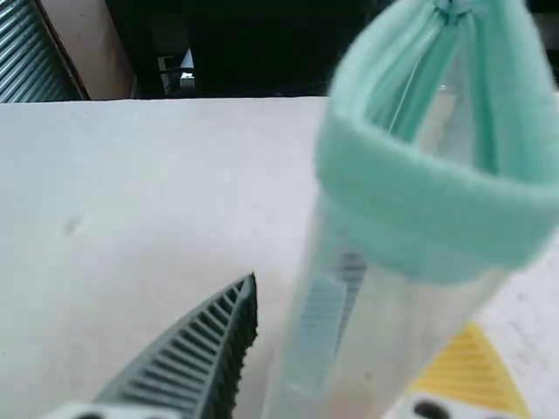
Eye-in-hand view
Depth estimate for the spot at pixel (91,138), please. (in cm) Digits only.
39.9
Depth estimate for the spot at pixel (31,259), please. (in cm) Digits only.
29.1
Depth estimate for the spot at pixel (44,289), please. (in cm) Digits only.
27.3
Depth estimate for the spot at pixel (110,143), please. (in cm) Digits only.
39.4
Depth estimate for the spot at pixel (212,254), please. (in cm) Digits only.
29.8
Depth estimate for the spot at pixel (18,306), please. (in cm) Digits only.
26.3
